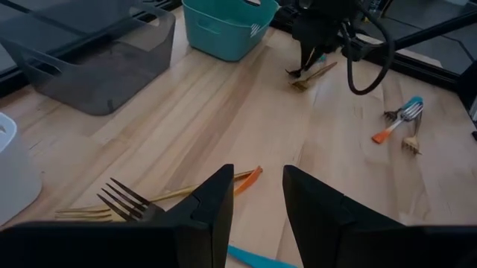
Query: How far across, left or right, is the grey bin at (93, 84) from the jaws? [centimetres] Use a full sentence.
Result: The side offset from the fingertips to the grey bin at (93, 84) works out to 18.1 centimeters left.
Query: what correction lines the end effector up with the white bin at (20, 182)? horizontal and vertical
[centimetres] Use a full sentence.
Result: In the wrist camera view, aligning the jaws with the white bin at (20, 182) takes a move of 19.8 centimeters left and 5.2 centimeters down.
Query: Tell me the up/down offset of the grey bin at (93, 84) relative to the end effector's line of sight in the wrist image. [centimetres] Use a full sentence.
Result: According to the wrist camera, the grey bin at (93, 84) sits relative to the claw's center line at 1.7 centimeters up.
Query: Quick one: depth of the white bin at (20, 182)? [centimetres] Use a full sentence.
Result: The distance from the camera to the white bin at (20, 182) is 20.4 centimeters.
Query: How much further along its pointing direction must the tool tip go to reach the level of the grey bin at (93, 84)? [centimetres] Use a full sentence.
Result: To be level with the grey bin at (93, 84), the gripper must still advance 18.5 centimeters.
